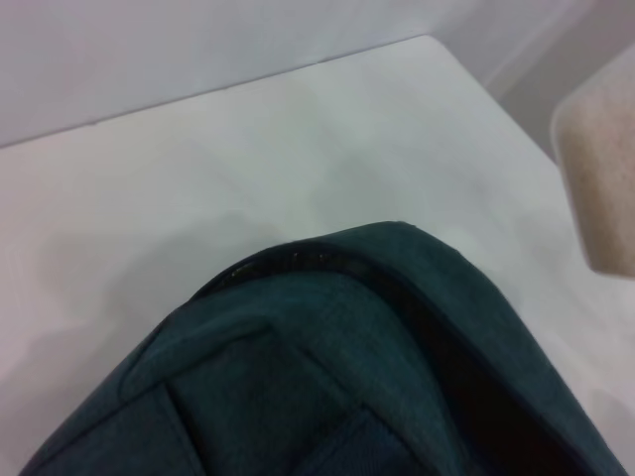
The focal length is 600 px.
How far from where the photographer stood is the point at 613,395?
1.865ft

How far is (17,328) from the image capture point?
0.336 meters

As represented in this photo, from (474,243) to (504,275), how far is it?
4.1cm

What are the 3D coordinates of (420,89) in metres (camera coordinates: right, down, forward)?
(0.125, -0.173, 0.692)

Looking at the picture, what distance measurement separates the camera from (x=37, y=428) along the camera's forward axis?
31.4 cm

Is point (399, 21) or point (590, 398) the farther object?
point (399, 21)

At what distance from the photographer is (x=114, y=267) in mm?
385

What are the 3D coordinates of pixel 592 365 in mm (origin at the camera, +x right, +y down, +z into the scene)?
(266, 118, 577)

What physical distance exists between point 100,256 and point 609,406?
462 millimetres

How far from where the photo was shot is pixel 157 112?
0.472 m

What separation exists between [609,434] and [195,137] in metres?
0.437

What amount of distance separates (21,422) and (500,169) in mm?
546

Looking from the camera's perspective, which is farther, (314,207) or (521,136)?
(521,136)

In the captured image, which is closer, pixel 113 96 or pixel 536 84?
pixel 113 96

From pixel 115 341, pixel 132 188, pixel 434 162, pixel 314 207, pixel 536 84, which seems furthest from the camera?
pixel 536 84

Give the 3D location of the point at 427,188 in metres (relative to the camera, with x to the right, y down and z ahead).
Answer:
(0.115, -0.052, 0.597)

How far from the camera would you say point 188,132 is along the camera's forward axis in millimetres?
477

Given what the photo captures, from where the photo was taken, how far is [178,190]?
1.451 ft

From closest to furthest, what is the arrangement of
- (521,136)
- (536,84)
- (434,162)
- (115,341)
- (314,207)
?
1. (115,341)
2. (314,207)
3. (434,162)
4. (521,136)
5. (536,84)

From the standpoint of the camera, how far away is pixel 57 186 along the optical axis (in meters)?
0.395

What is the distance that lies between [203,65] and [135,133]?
3.02 inches

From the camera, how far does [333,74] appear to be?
621mm

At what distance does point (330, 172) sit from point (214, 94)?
12.0 centimetres
